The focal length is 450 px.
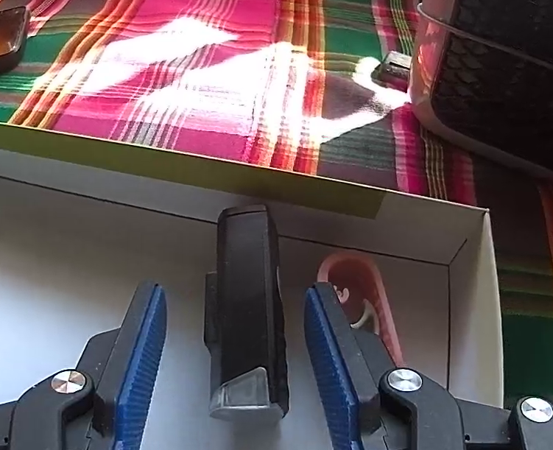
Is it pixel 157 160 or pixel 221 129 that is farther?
pixel 221 129

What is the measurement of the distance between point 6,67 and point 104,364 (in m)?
0.23

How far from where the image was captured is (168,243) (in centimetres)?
16.8

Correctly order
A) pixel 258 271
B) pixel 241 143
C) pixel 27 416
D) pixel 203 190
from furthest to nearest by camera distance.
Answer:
pixel 241 143, pixel 203 190, pixel 258 271, pixel 27 416

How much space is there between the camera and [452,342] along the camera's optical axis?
0.15 meters

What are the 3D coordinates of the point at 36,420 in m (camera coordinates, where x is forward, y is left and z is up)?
(0.066, 0.041, -0.035)

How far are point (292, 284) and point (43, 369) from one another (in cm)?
9.2

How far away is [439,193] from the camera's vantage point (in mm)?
197

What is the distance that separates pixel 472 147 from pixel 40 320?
0.20 m

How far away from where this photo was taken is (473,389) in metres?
0.12

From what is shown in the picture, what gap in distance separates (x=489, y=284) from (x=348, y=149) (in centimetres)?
10.0

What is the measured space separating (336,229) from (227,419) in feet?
0.25

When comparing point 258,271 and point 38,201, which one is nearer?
point 258,271

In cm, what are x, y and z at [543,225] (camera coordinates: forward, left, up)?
(18.8, -12.6, -0.3)

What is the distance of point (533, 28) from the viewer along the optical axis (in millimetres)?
147

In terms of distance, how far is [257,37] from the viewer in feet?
0.85

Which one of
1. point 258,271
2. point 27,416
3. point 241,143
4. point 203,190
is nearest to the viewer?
point 27,416

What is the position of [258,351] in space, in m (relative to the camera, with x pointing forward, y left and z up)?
(0.120, 0.005, -0.034)

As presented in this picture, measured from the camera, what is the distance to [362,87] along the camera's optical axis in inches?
9.18

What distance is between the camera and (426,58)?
18.6 centimetres

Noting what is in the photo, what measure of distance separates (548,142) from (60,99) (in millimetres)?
243

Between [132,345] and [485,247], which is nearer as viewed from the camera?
[132,345]

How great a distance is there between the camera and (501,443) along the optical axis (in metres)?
0.07
